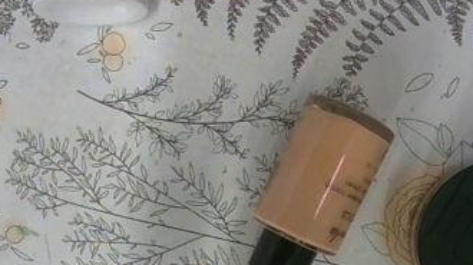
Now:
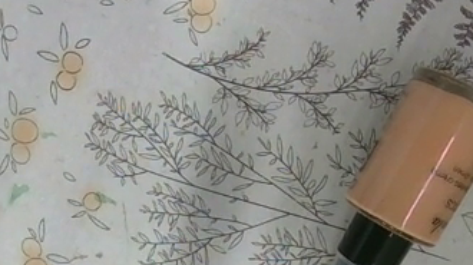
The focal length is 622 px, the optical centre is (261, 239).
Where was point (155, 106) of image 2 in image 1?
[72, 141]
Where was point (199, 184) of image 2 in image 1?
[118, 212]
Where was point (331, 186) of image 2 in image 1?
[241, 207]
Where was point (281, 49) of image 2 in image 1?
[188, 84]
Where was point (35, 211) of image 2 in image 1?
out of view
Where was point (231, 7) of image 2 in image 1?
[140, 47]
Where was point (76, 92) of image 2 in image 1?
out of view
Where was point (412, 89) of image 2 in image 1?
[305, 114]
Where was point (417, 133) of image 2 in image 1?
[311, 153]
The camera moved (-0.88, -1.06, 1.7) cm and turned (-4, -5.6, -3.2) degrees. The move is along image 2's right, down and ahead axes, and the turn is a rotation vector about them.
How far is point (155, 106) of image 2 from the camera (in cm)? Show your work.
In image 1: (72, 141)
Lens distortion: small
Corrected for the turn = (72, 141) rotated by (4, 5.6, 3.2) degrees = (141, 90)
Shift in y = 90 - 106 = -16 px
Pixels from centre = 90 - 239 = -149 px
Depth = (focal length × move down - pixels from centre × move ahead) / shift = (622 × (-1.06) - (-149) × 1.7) / (-16) = (-659.32 - (-253.3)) / (-16) = -406.02 / (-16) = 25.4 cm
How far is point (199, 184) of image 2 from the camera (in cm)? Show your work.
In image 1: (118, 212)
Lens distortion: small
Corrected for the turn = (118, 212) rotated by (4, 5.6, 3.2) degrees = (183, 163)
Shift in y = 163 - 184 = -21 px
Pixels from centre = 163 - 239 = -76 px
Depth = (focal length × move down - pixels from centre × move ahead) / shift = (622 × (-1.06) - (-76) × 1.7) / (-21) = (-659.32 - (-129.2)) / (-21) = -530.12 / (-21) = 25.2 cm
